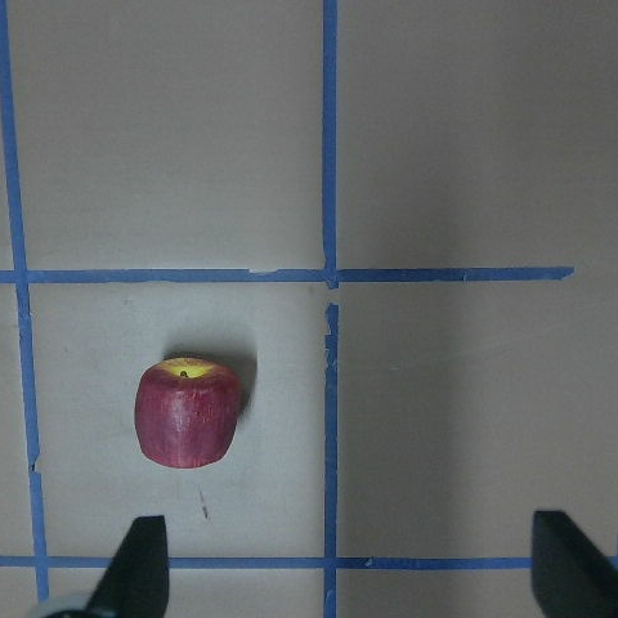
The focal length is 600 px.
How far must the jaws travel forward to reach the level of the apple @ (x=188, y=398)?
9.5 in.
Which side would I find the apple @ (x=188, y=398) on relative to my fingers, left or right?
Left.
